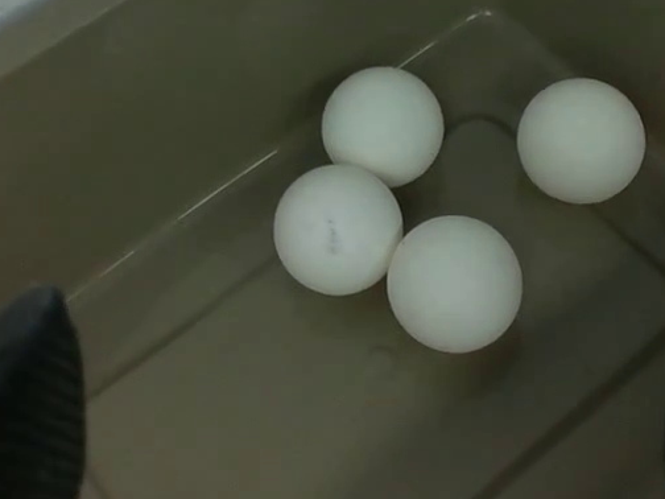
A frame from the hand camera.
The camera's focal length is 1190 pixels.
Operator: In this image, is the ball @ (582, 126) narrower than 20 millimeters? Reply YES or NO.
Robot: NO
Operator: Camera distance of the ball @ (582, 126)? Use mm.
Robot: Around 370 millimeters
